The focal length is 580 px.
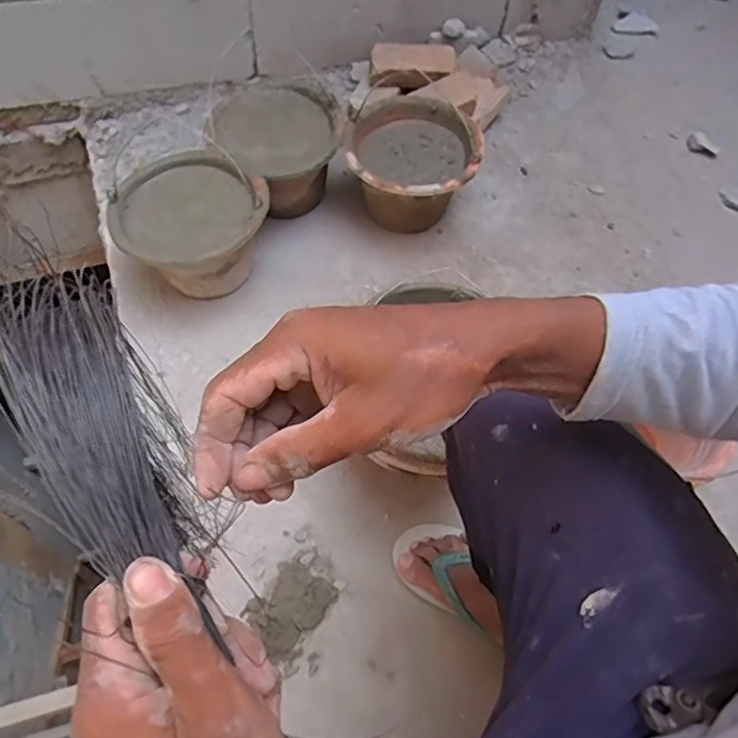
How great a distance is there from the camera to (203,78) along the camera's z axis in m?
1.269

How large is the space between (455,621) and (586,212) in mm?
846

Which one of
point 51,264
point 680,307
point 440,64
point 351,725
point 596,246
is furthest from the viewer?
point 51,264

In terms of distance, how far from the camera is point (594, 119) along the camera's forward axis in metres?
1.357

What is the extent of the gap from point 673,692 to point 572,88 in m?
1.361

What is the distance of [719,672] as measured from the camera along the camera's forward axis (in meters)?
0.390

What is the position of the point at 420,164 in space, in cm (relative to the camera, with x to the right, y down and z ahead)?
(9.4, -37.4, 107.0)

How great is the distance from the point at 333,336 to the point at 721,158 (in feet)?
4.704

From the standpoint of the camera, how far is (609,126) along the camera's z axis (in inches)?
53.36

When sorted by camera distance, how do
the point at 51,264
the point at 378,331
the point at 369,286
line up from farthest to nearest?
1. the point at 51,264
2. the point at 369,286
3. the point at 378,331

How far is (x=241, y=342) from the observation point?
1.004 meters

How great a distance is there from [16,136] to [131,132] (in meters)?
0.245

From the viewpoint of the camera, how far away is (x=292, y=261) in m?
1.096

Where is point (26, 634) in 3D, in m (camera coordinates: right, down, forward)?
(-1.276, 0.990, 2.174)

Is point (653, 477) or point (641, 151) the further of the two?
point (641, 151)

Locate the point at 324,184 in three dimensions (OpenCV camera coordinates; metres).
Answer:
(-0.085, -0.352, 1.111)

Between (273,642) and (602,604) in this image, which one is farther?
(273,642)

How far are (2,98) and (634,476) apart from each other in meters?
1.372

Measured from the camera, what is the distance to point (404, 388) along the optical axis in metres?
0.250

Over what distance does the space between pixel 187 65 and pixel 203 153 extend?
13.37 inches

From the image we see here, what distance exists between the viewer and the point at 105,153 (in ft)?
4.068

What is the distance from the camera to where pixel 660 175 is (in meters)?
1.274

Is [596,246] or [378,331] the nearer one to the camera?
[378,331]
